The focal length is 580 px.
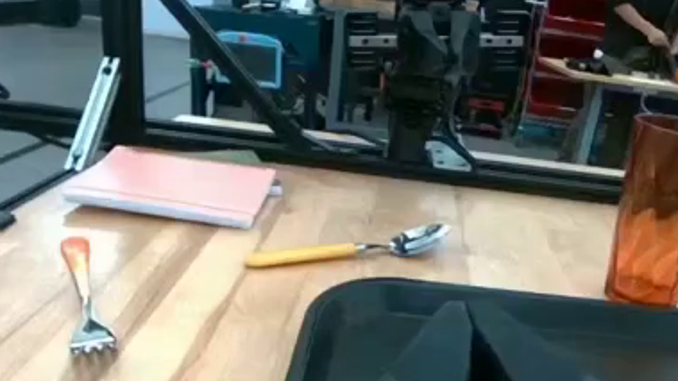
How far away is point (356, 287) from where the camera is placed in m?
0.423

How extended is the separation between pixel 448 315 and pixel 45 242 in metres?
0.481

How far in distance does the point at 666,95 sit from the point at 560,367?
345.5cm

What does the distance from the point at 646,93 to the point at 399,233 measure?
290.9 centimetres

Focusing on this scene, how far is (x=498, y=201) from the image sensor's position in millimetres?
687

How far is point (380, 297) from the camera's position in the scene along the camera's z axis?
1.403 feet

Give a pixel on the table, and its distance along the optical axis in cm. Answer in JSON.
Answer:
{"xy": [548, 247], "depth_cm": 57.2}

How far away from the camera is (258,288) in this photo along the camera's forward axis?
1.484 feet

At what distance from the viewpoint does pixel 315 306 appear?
0.390 metres

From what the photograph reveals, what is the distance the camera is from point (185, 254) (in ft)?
1.625

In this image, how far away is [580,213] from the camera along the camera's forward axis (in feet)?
2.204

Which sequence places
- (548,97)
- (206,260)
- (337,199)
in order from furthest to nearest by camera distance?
(548,97) → (337,199) → (206,260)

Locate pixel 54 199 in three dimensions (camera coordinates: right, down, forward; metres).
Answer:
(-0.266, 0.010, 0.584)

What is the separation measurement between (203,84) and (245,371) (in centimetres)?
272.1

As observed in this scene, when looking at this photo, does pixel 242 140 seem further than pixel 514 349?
Yes

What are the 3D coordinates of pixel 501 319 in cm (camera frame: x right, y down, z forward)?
(2.7, 2.1, 9.3)

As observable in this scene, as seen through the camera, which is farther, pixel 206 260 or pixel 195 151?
pixel 195 151

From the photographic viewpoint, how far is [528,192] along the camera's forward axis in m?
0.729
